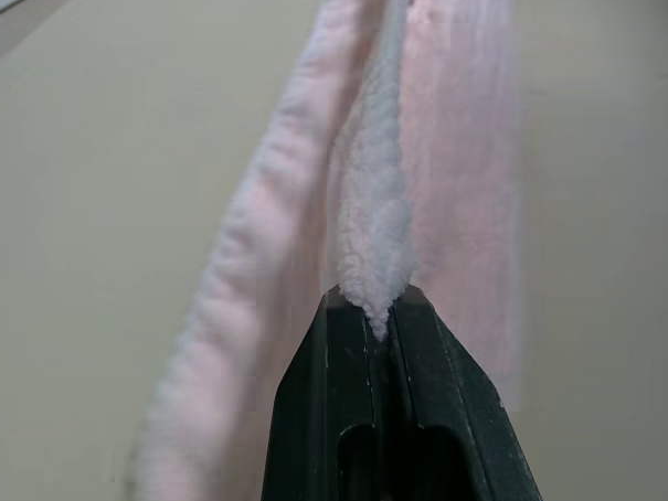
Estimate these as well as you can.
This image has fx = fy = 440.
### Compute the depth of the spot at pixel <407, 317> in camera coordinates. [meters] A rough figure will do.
I'd say 0.07 meters.

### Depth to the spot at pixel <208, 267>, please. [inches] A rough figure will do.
Around 7 inches.

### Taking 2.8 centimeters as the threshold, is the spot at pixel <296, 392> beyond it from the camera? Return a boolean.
true

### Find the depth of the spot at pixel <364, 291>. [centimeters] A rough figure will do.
The depth is 8 centimeters.

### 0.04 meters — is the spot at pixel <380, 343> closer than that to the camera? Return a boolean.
false

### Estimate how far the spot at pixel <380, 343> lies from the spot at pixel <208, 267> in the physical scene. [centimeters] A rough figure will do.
About 12 centimeters, straight-line.

